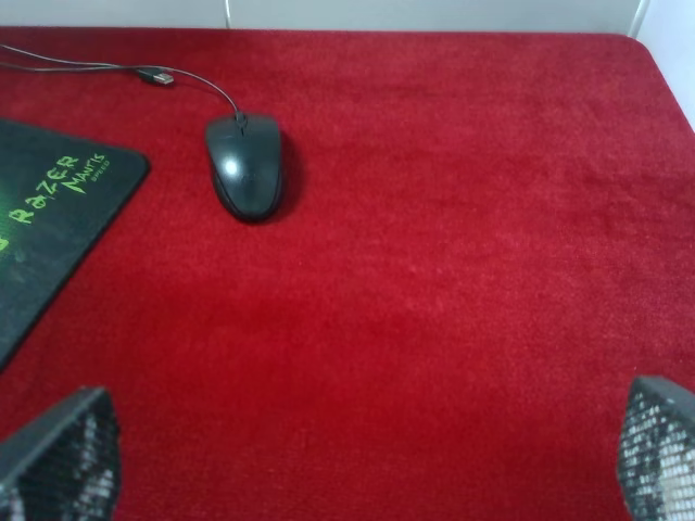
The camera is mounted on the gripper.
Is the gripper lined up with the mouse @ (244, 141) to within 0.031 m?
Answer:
no
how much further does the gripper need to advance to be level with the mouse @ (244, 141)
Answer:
0.384 m
